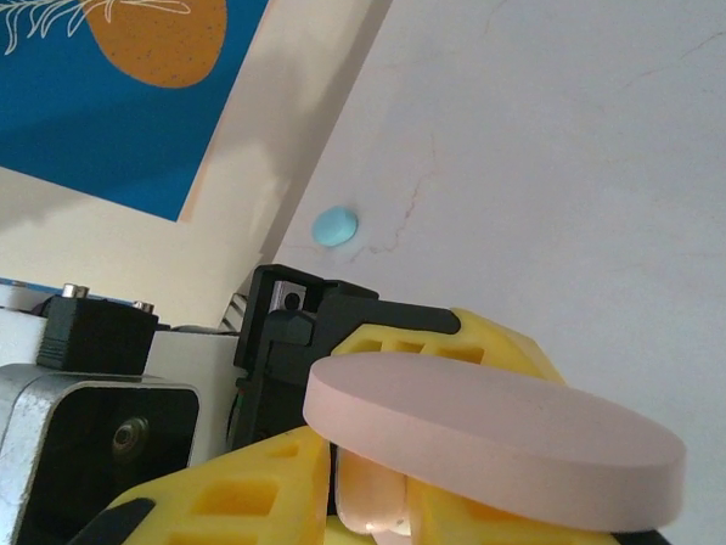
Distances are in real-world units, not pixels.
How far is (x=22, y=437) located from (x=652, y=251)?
0.378m

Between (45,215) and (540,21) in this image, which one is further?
(45,215)

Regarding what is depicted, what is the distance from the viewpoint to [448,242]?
1.551 feet

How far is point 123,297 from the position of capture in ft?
2.057

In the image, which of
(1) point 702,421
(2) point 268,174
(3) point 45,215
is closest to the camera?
(1) point 702,421

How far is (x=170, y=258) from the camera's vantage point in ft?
2.119

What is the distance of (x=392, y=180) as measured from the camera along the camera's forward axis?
1.802ft

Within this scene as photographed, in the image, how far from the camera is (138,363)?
0.118 metres

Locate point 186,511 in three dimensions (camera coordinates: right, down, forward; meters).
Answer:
(-0.023, 0.031, 0.061)

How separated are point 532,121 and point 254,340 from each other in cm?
37.9

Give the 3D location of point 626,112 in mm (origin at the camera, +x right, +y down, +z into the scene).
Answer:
(211, -128, 380)

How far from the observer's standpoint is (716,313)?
12.16 inches

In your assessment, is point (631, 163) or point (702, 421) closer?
point (702, 421)

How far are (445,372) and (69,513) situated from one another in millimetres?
78

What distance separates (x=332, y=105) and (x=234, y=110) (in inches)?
5.96

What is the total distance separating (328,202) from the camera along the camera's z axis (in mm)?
620

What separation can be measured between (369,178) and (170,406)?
486 millimetres

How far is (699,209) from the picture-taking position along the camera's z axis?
0.329 metres

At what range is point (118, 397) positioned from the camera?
0.335 ft

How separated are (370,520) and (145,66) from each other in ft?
1.931

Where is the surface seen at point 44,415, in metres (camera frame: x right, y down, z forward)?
(-0.060, 0.027, 0.088)

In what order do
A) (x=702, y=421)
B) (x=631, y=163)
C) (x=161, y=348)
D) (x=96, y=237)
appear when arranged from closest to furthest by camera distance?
1. (x=161, y=348)
2. (x=702, y=421)
3. (x=631, y=163)
4. (x=96, y=237)

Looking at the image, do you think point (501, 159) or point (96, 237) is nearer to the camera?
point (501, 159)
